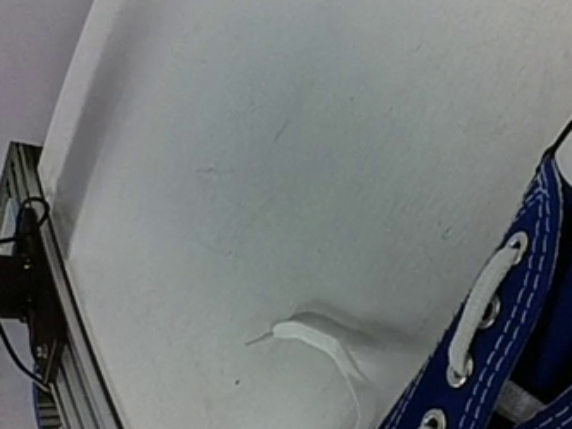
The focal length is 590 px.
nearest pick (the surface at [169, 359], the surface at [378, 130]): The surface at [378, 130]
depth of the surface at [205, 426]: 12.8 in
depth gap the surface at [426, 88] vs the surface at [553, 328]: 3.8 in
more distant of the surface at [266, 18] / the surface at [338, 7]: The surface at [266, 18]
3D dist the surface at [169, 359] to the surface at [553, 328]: 11.1 in
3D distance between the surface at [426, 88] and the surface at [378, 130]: 1.1 in
